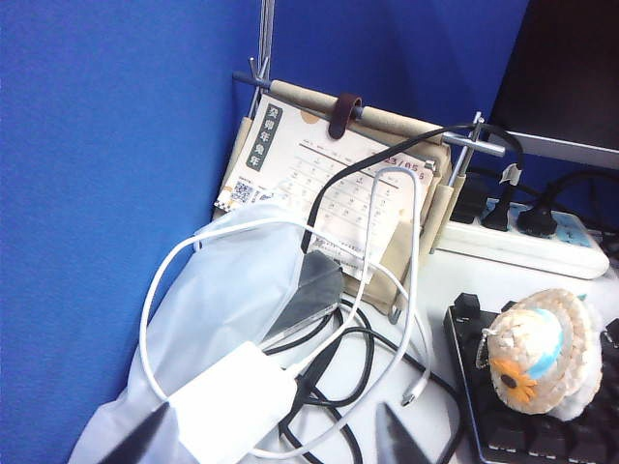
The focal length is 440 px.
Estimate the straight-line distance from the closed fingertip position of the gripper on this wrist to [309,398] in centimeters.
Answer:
20.8

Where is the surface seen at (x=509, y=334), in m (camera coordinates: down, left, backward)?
(0.059, -0.110, -0.253)

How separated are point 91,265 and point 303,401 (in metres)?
0.156

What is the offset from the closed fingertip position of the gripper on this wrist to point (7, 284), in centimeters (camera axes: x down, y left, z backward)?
(-1.9, 10.4, -6.5)

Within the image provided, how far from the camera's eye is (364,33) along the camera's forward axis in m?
0.497

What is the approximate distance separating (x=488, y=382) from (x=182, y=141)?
0.873ft

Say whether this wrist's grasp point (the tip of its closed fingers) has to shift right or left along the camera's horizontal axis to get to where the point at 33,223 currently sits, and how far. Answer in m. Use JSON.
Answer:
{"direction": "left", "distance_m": 0.100}

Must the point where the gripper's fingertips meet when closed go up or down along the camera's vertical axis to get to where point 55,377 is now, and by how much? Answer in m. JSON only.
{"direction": "down", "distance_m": 0.028}

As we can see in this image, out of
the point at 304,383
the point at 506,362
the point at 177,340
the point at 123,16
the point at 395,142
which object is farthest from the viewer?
the point at 395,142

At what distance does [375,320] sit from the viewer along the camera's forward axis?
0.371 meters

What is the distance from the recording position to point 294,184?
39.1 centimetres

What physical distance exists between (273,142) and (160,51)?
15.3 cm

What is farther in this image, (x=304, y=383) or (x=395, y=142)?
(x=395, y=142)

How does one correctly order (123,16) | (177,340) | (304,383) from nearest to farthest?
1. (123,16)
2. (177,340)
3. (304,383)

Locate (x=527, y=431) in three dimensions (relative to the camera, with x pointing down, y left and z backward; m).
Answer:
(0.116, -0.123, -0.258)

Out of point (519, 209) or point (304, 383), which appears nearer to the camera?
point (304, 383)

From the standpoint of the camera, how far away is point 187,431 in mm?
216

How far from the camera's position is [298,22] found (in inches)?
19.75

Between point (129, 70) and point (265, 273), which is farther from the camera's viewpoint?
point (265, 273)

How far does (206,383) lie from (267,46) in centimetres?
40.4

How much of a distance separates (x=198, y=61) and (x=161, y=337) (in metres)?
0.197

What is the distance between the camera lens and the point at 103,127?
209mm

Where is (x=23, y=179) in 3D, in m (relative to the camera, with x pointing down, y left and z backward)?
(-0.020, 0.107, -0.160)

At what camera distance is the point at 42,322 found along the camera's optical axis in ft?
0.603

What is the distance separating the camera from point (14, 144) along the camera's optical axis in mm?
153

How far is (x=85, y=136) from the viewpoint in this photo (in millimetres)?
195

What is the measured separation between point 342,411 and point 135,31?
0.254 m
